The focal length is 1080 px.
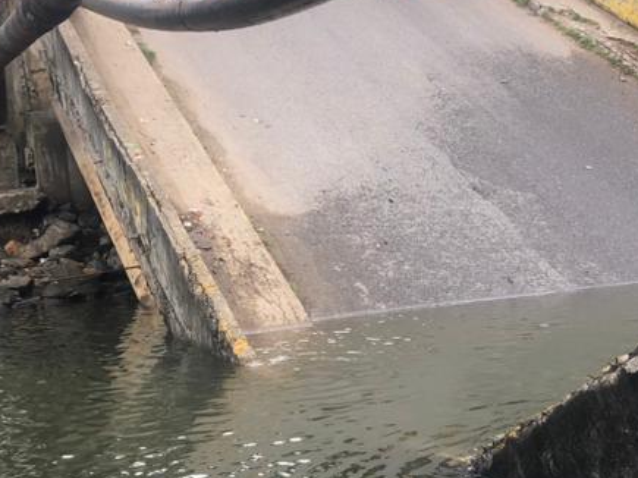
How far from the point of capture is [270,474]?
5586 mm

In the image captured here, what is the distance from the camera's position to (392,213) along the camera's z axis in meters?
11.6

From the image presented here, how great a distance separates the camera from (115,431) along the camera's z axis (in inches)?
271

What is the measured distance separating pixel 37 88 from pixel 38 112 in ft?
1.20

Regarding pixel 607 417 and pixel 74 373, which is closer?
pixel 607 417

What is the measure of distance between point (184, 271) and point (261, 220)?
196cm

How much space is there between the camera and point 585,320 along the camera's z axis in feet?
28.7

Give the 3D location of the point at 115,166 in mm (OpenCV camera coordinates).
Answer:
(-2067, -731, 11301)

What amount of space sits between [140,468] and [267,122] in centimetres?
778

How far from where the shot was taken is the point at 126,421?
712 cm

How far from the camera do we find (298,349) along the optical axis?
8681 mm

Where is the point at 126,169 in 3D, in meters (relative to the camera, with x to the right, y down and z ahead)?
(-1.86, -0.67, 10.78)

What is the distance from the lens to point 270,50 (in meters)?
15.3

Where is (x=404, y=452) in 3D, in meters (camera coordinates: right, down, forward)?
(0.46, 1.15, 5.73)

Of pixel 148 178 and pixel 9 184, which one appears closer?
pixel 148 178

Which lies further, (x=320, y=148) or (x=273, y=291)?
(x=320, y=148)

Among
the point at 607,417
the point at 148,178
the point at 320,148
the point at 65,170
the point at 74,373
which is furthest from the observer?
the point at 65,170

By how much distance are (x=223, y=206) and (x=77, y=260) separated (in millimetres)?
4551

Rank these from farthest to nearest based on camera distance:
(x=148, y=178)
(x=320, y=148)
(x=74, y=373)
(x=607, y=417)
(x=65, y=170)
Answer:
(x=65, y=170)
(x=320, y=148)
(x=148, y=178)
(x=74, y=373)
(x=607, y=417)

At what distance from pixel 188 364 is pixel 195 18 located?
391 cm

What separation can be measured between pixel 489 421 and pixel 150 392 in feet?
9.37

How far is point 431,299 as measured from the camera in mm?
10263

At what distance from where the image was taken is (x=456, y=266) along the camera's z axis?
35.4 feet
